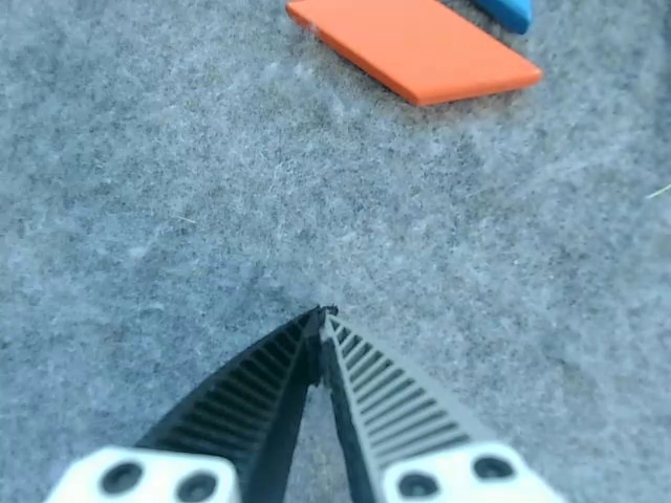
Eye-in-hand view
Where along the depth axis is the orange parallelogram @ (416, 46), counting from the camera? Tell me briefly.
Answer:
Looks like 132 mm.
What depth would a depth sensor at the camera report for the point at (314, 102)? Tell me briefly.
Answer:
It's 143 mm away.
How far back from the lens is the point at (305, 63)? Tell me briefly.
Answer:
I'd estimate 144 mm.
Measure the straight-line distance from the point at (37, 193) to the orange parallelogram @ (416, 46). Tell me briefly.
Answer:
About 124 mm apart.
